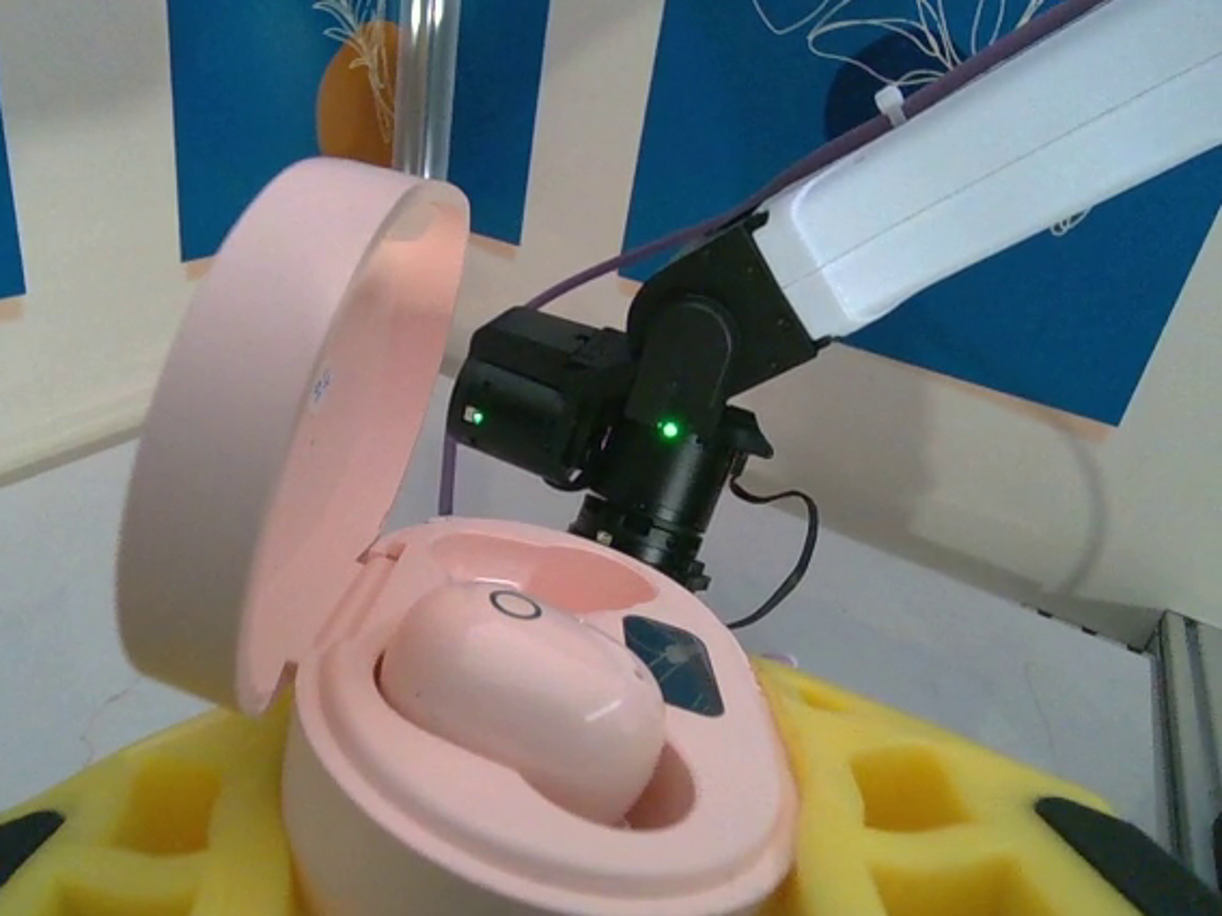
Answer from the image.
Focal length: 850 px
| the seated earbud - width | 0.014 meters |
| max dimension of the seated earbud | 0.024 meters |
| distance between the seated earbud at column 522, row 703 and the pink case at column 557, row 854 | 0.011 meters |
